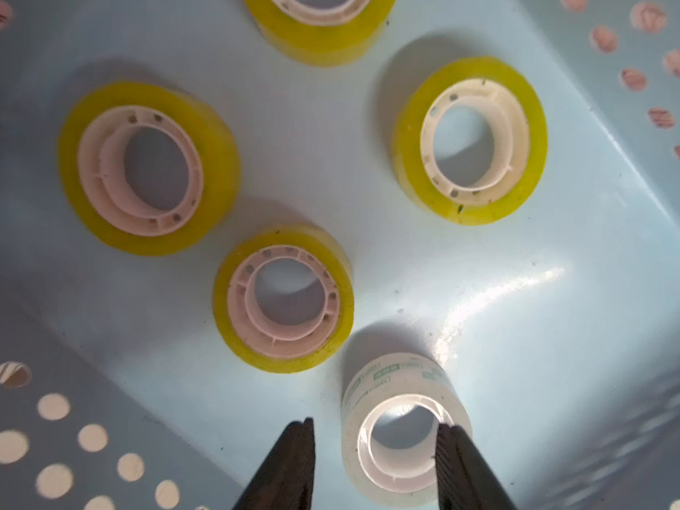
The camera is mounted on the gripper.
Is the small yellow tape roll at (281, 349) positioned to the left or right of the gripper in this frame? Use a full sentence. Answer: The small yellow tape roll at (281, 349) is positioned to the gripper's left.
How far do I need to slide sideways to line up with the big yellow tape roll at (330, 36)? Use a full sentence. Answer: The left-right offset of the big yellow tape roll at (330, 36) with respect to the end effector is 0.014 meters left.
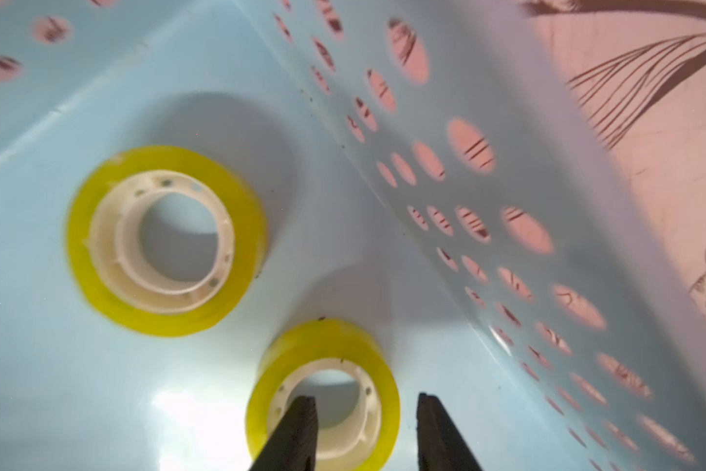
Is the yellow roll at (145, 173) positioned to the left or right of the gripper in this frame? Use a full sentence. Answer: The yellow roll at (145, 173) is positioned to the gripper's left.
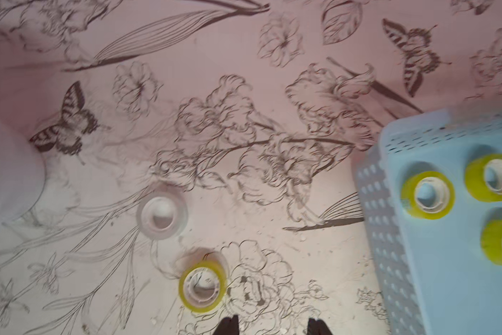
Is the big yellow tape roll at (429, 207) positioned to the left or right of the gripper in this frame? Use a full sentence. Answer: The big yellow tape roll at (429, 207) is positioned to the gripper's right.
